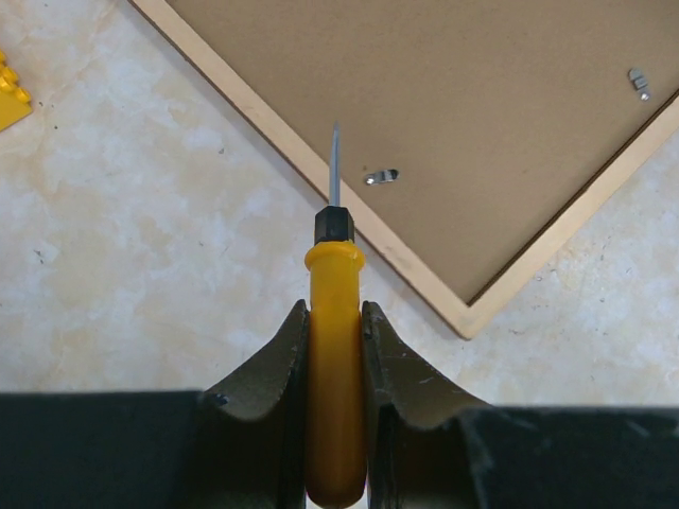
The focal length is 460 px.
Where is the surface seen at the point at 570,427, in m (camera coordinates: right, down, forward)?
(0.017, 0.013, 0.033)

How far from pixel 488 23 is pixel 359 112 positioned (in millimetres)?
108

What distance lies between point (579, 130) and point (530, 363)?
15.8cm

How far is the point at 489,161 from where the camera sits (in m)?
0.300

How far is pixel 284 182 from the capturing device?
30.5 cm

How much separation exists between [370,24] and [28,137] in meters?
0.241

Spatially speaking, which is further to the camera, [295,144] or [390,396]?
[295,144]

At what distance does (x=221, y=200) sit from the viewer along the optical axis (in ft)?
0.998

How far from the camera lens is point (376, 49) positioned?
30.3cm

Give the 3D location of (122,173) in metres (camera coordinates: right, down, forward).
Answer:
(-0.145, -0.054, 0.304)

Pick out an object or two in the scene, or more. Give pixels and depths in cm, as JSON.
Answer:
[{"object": "screwdriver", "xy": [334, 256], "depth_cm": 14.1}]

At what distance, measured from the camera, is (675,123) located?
0.300 m

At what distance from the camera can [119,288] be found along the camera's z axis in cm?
29.9

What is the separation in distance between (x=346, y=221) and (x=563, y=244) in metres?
0.199

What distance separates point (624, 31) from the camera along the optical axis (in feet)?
1.016

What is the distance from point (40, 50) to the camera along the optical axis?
30.7cm

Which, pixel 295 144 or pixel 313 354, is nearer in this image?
pixel 313 354

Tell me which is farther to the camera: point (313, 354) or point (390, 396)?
point (313, 354)
